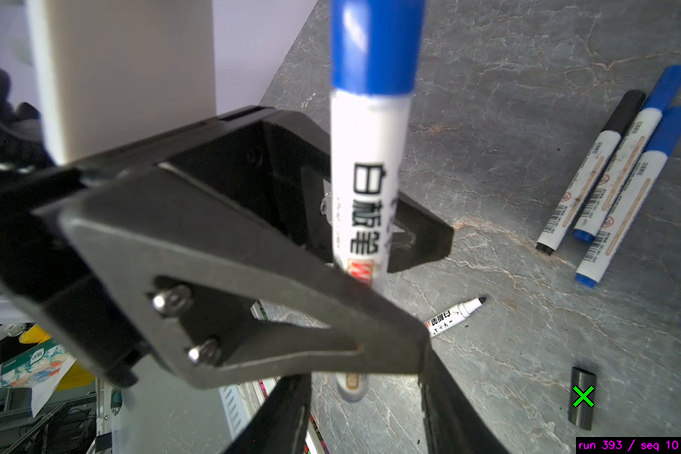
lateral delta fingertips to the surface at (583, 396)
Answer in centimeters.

right by 15

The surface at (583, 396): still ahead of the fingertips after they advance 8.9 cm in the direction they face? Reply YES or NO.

NO.

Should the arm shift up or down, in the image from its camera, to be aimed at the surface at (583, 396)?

down

